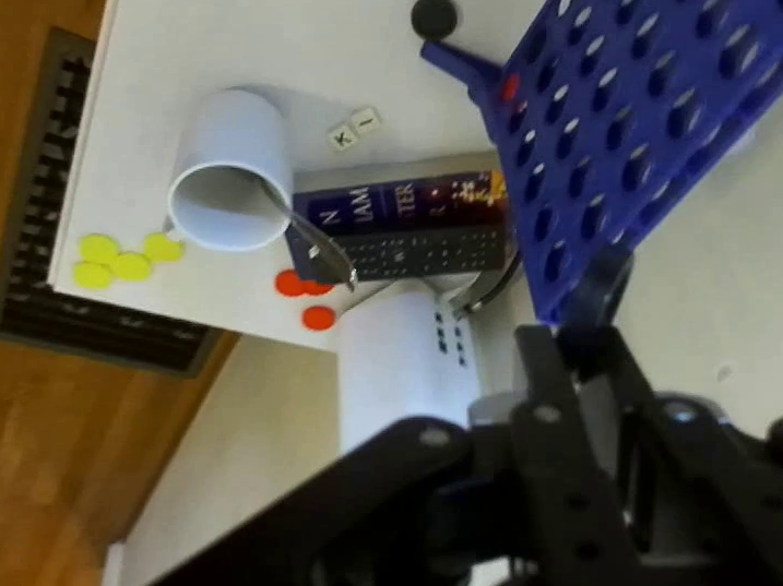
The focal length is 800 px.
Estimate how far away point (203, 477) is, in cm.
176.9
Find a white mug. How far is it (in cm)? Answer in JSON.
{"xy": [232, 153], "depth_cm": 51.1}
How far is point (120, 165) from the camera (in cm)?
62.0
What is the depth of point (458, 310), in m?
0.735
